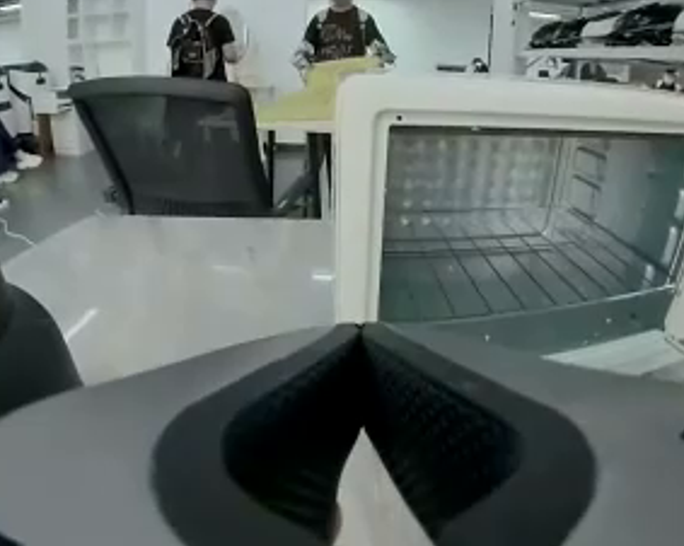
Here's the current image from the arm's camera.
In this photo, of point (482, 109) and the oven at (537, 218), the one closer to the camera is point (482, 109).
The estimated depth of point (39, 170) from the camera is 2.943 m.
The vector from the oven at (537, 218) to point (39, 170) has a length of 4.144 m.
